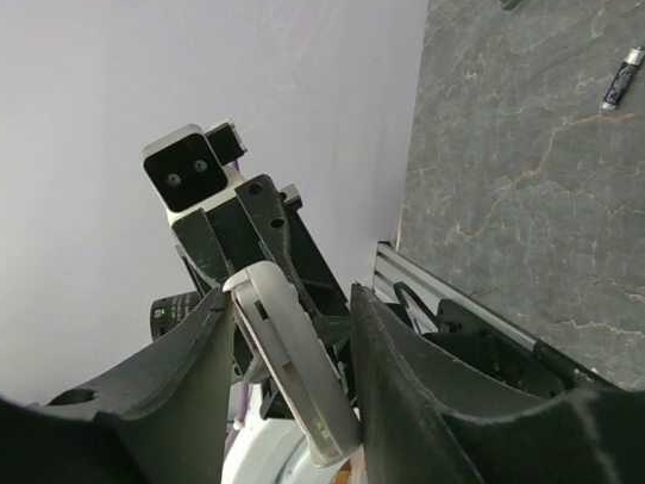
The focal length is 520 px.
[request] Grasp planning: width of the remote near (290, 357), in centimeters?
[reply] 1.4cm
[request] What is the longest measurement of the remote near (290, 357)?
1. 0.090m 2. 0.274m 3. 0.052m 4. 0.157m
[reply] 3. 0.052m
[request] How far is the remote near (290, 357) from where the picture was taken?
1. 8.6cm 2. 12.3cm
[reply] 2. 12.3cm
